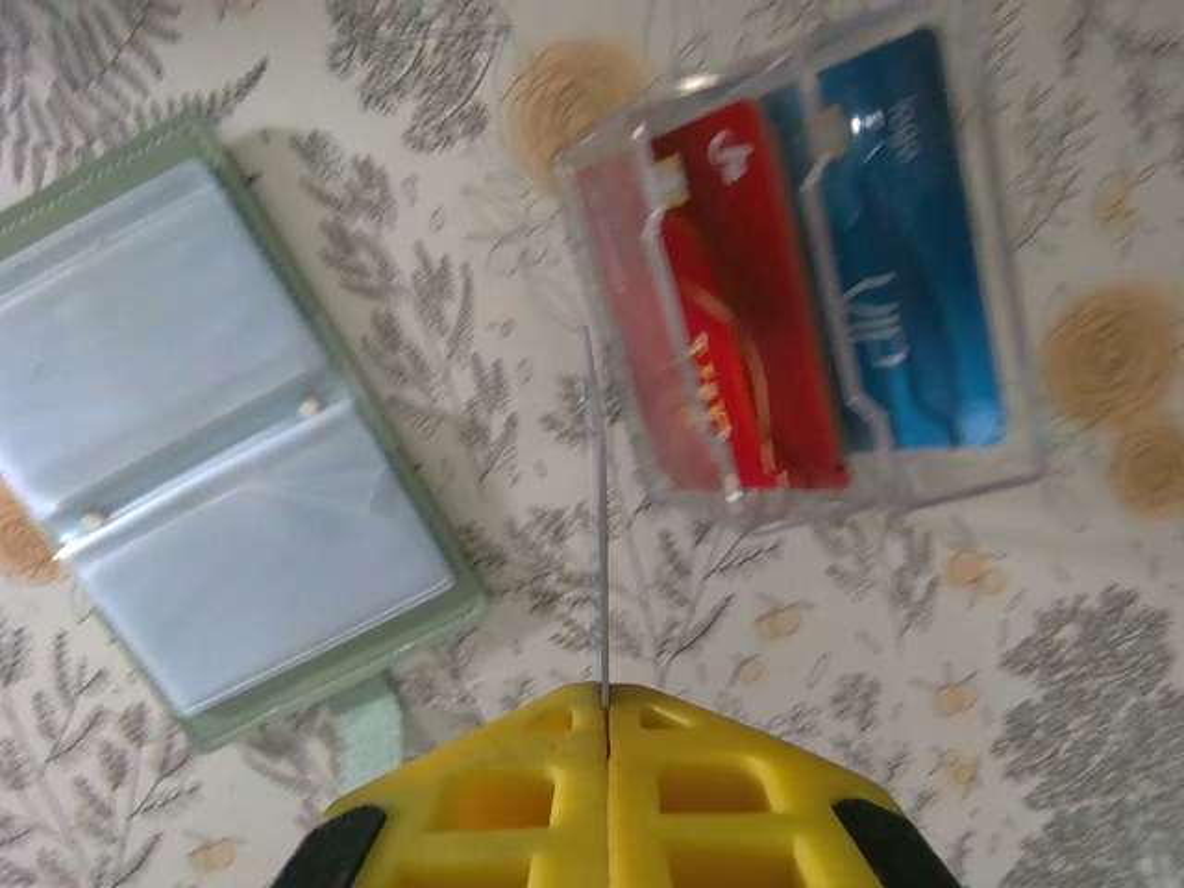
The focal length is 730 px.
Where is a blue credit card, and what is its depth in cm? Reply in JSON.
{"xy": [894, 195], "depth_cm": 15.2}
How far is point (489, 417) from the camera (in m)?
0.210
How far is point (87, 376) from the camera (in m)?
0.192
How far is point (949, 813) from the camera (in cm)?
25.3
